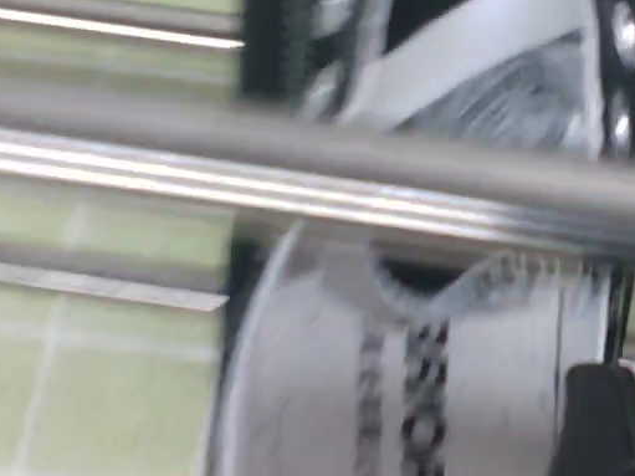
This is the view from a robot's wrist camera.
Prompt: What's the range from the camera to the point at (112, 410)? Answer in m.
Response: ~0.328 m

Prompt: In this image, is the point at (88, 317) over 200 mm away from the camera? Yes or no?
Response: Yes

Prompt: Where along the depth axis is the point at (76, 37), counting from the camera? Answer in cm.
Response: ~34.8 cm

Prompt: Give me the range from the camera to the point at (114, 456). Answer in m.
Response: ~0.326 m

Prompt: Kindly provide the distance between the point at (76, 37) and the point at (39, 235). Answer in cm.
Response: ~6.0 cm

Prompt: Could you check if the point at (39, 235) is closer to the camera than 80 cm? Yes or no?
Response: Yes

